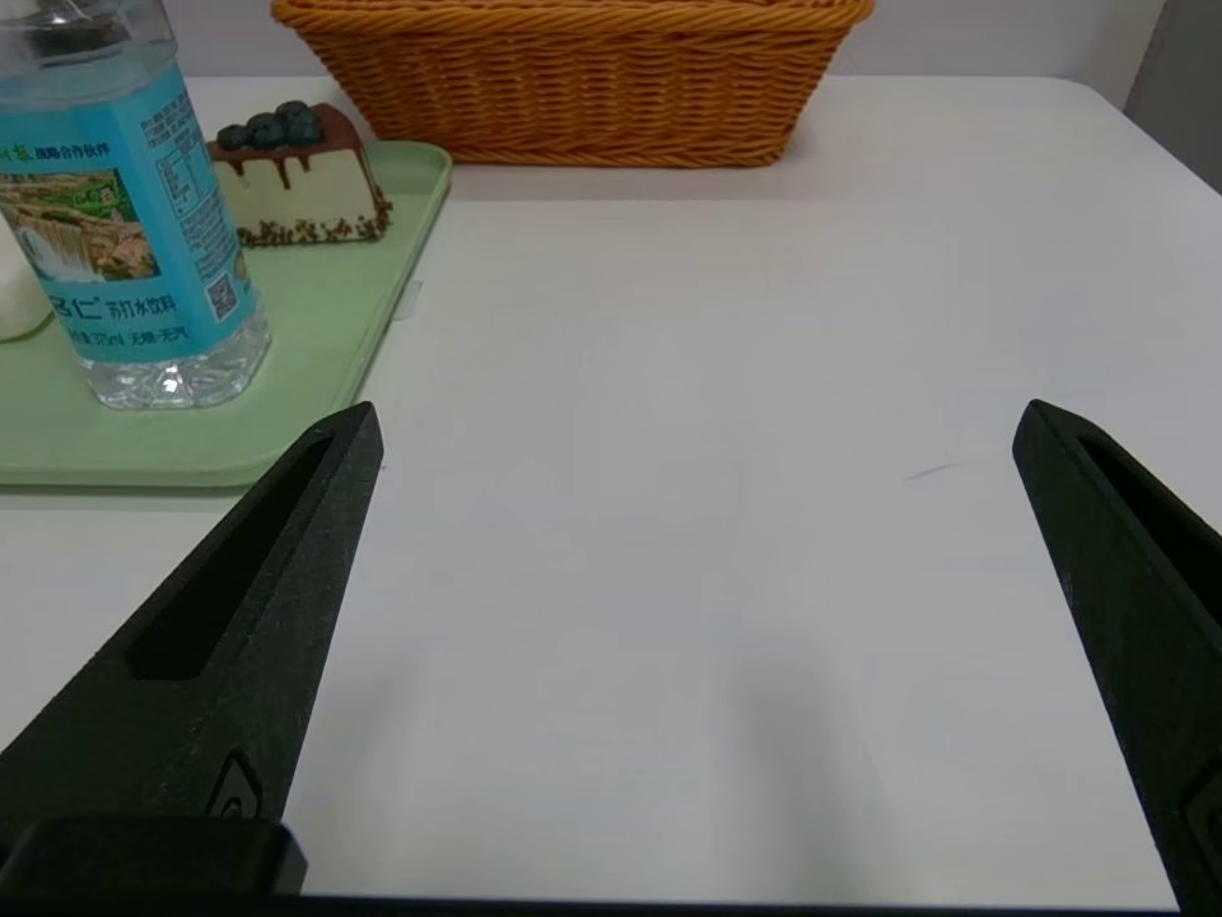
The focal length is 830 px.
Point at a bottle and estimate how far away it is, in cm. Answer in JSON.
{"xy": [49, 74], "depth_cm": 21.7}
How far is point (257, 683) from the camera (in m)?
0.079
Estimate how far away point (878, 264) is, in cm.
37.1
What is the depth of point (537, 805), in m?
0.186
